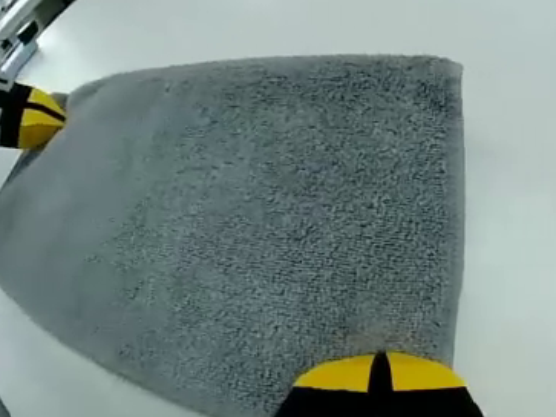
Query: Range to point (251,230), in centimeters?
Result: 12.4 cm
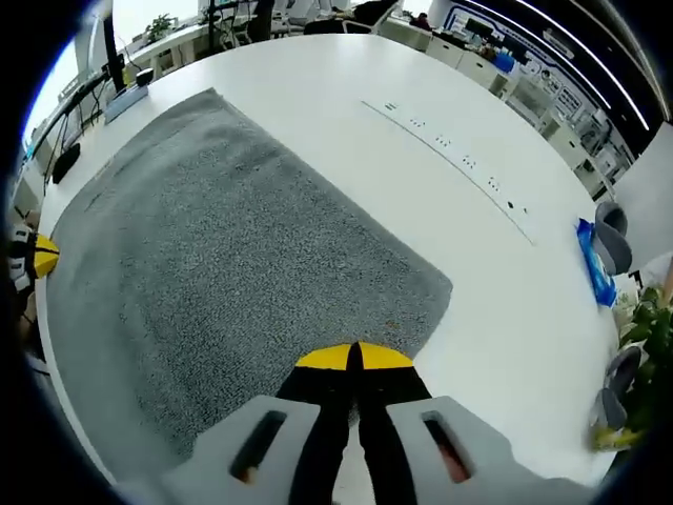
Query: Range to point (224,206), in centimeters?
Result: 13.6 cm
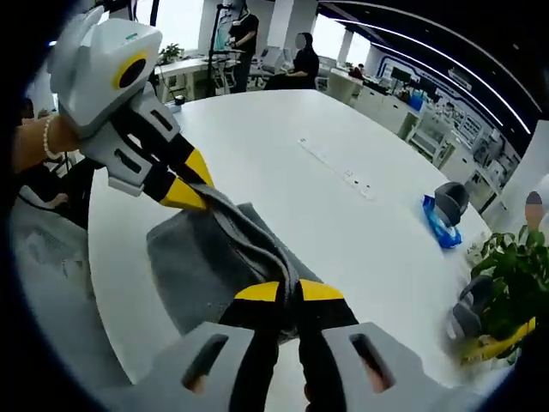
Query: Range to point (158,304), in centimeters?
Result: 17.0 cm
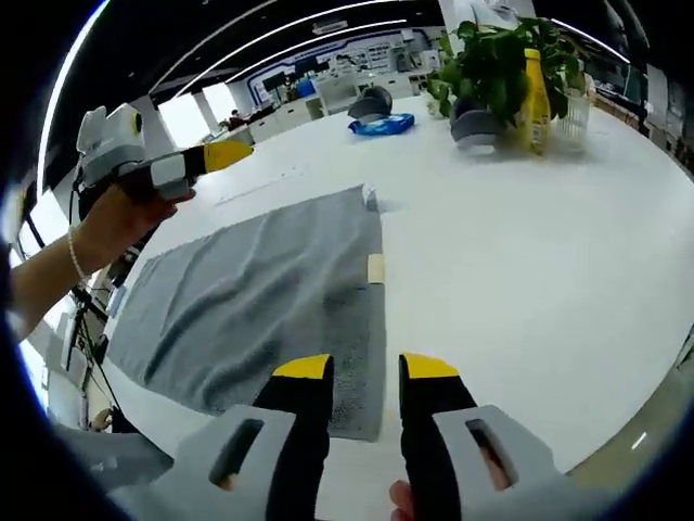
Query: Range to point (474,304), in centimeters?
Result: 18.1 cm
